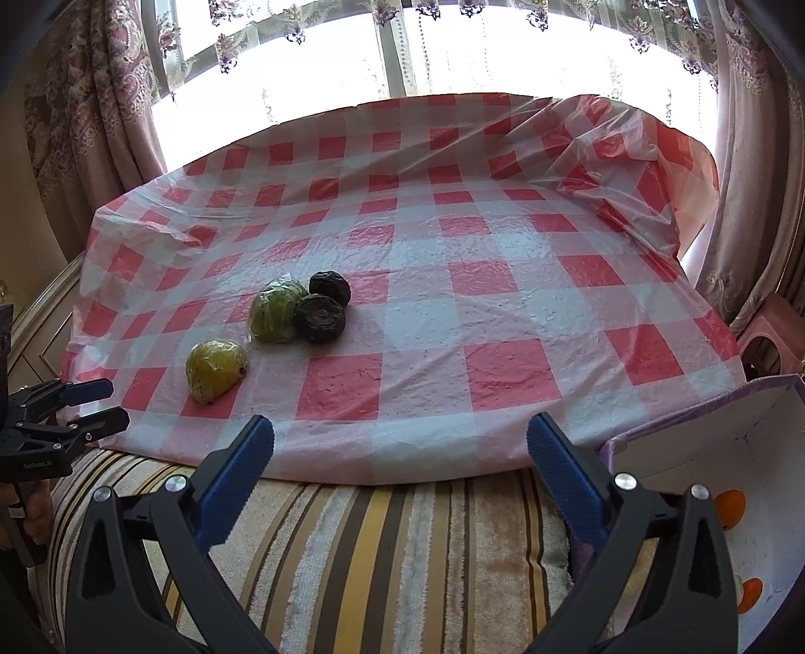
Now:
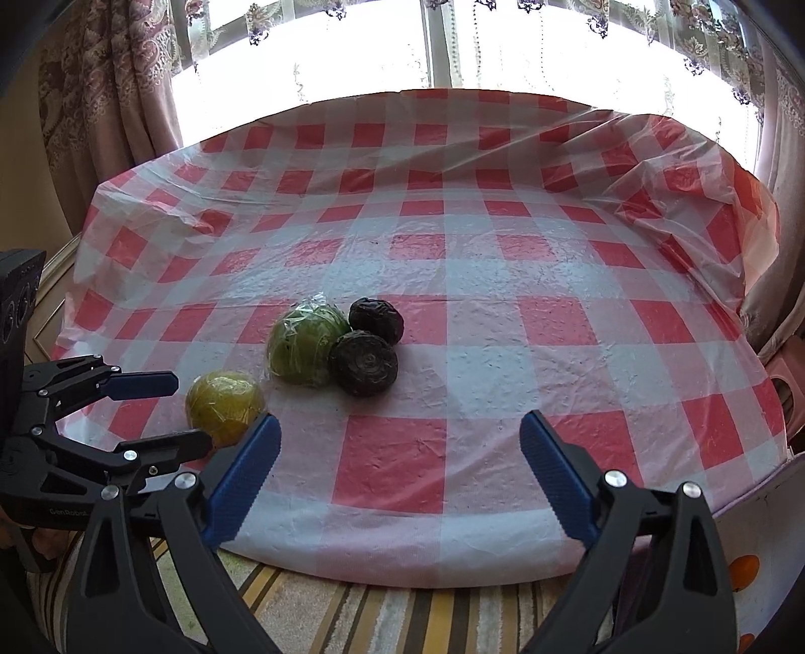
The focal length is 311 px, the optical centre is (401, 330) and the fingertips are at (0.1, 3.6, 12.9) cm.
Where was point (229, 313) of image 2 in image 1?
[219, 304]
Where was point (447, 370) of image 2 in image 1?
[385, 319]
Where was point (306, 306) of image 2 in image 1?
[276, 282]
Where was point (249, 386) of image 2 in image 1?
[234, 345]
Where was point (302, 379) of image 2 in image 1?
[274, 336]
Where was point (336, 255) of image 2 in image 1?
[304, 250]
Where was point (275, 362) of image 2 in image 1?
[254, 327]
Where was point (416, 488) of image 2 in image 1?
[357, 402]
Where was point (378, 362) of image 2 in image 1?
[329, 315]
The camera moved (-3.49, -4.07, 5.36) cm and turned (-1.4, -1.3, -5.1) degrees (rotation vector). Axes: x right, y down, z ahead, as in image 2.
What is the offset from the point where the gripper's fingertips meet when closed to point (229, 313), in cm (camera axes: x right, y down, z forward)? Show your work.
In image 1: (219, 304)
Lens distortion: too large to triangulate
Estimated depth ≈ 26.5 cm
Right of the camera ≈ -16.4 cm
Down from the camera ≈ -1.7 cm
From the fingertips = (right, down, depth) − fingertips = (-16.4, -1.7, 26.5) − (0.1, 3.6, 12.9) = (-16.5, -5.3, 13.6) cm
Between the fingers? no
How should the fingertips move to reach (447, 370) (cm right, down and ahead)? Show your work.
In image 1: (385, 319)
Lens distortion: small
Corrected for the turn = (385, 319) rotated by (1.4, 1.3, 5.1) degrees = (393, 310)
Parallax in y = 310 − 370 = -60 px
Pixels from centre = 310 − 330 = -20 px
Depth = (focal length × move down − pixels from centre × move ahead) ÷ parallax = (311 × (-4.07) − (-20) × 5.36) ÷ (-60) = (-1265.77 − (-107.2)) ÷ (-60) = -1158.57 ÷ (-60) = 19.3 cm
Right of the camera = (x − centre x) × depth ÷ focal length = (447 − 401) × 19.3 ÷ 311 = 2.9 cm
Down from the camera = (y − centre y) × depth ÷ focal length = (370 − 330) × 19.3 ÷ 311 = 2.5 cm
From the fingertips = (right, down, depth) − fingertips = (2.9, 2.5, 19.3) − (0.1, 3.6, 12.9) = (2.8, -1.1, 6.4) cm
Between the fingers? no
